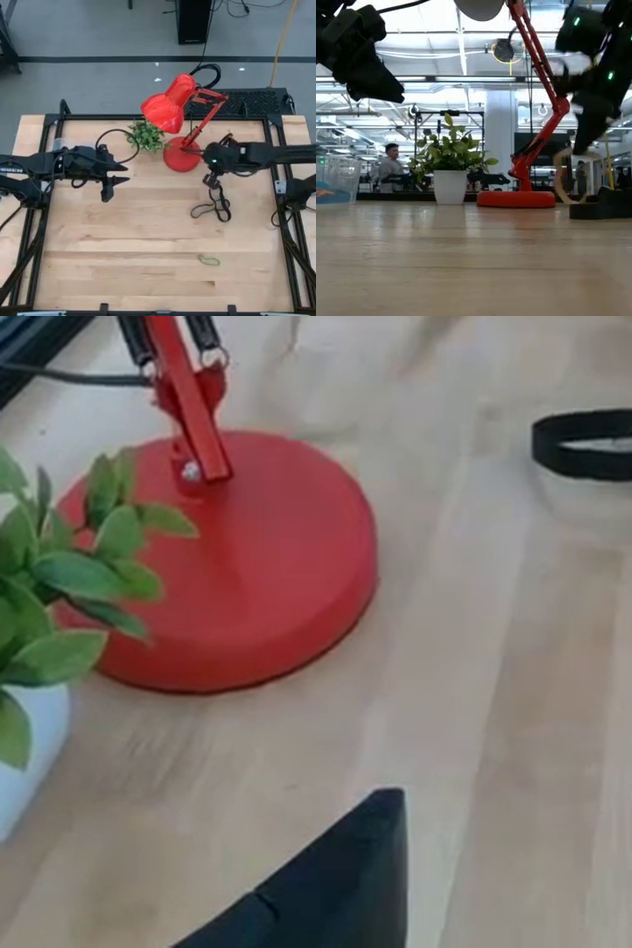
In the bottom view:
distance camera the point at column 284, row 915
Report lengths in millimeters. ~69 millimeters.
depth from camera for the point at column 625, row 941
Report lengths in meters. ~0.249 meters.
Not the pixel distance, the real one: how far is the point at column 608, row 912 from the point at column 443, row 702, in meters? ~0.105 meters.
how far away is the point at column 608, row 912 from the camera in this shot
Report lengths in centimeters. ~25.6 centimeters.
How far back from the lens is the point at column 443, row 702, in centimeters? ~32.0 centimeters.
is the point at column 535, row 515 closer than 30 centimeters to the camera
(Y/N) N.
